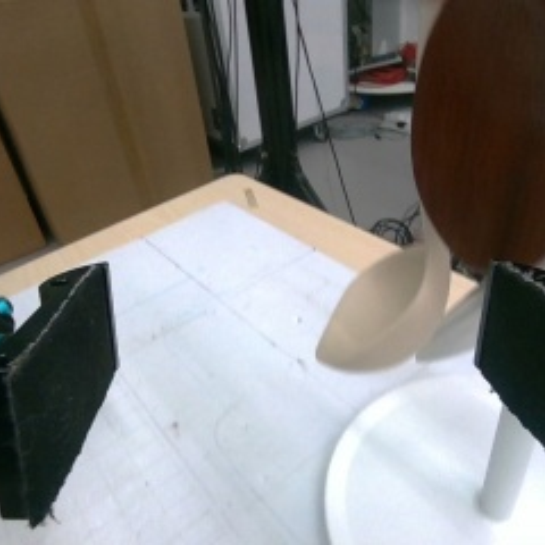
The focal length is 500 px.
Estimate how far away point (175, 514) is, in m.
0.335
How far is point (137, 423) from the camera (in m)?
0.405
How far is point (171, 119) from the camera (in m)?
2.009
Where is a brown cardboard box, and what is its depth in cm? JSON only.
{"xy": [82, 60], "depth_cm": 173.2}
